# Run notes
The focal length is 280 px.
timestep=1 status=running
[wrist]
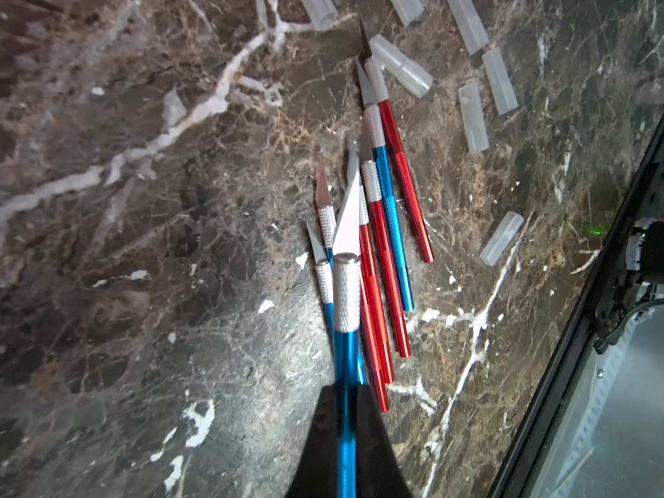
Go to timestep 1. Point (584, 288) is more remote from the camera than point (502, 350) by 0.046 meters.
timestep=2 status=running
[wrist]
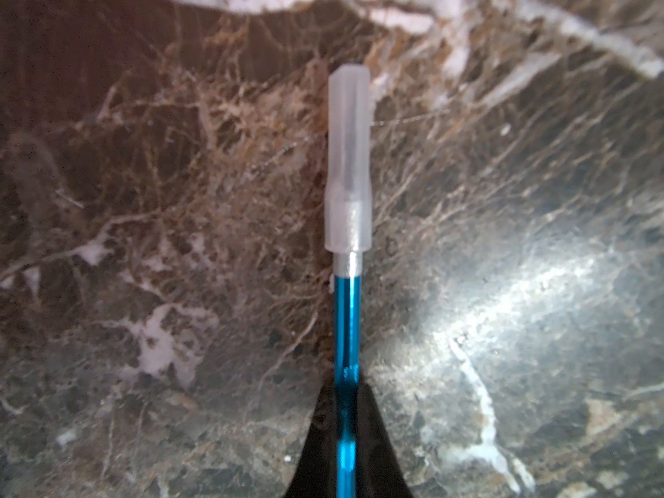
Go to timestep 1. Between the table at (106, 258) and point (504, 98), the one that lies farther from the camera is point (504, 98).
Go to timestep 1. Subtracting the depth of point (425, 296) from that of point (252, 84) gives -0.056 meters.
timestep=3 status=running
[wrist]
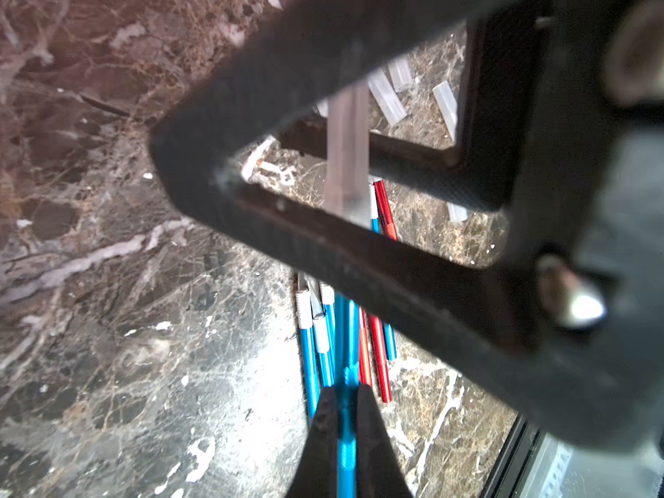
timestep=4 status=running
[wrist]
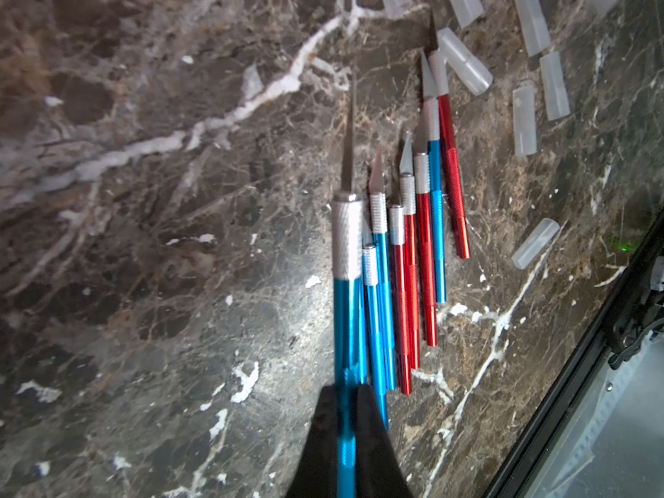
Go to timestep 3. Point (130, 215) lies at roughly 0.133 meters from the camera.
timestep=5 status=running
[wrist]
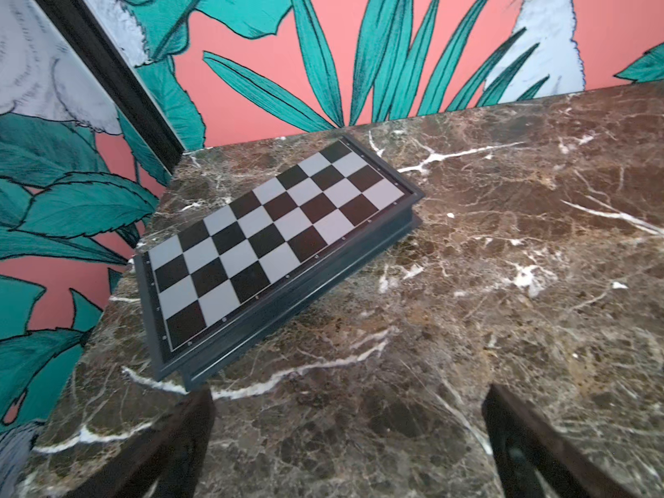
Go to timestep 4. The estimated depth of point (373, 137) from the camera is 0.148 meters.
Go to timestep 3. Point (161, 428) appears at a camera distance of 0.145 meters.
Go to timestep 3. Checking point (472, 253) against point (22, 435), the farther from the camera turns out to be point (472, 253).
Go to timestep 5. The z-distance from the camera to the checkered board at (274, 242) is 0.257 meters.
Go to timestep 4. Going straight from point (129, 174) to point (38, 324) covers 0.062 meters.
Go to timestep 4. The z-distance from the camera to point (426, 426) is 0.203 meters.
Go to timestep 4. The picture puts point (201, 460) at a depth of 0.145 meters.
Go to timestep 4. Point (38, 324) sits 0.112 meters from the camera.
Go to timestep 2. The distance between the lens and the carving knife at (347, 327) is 0.084 meters.
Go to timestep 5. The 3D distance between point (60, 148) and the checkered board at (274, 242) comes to 0.287 meters.
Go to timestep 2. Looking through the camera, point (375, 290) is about 0.088 meters away.
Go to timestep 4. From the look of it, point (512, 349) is 0.226 meters from the camera.
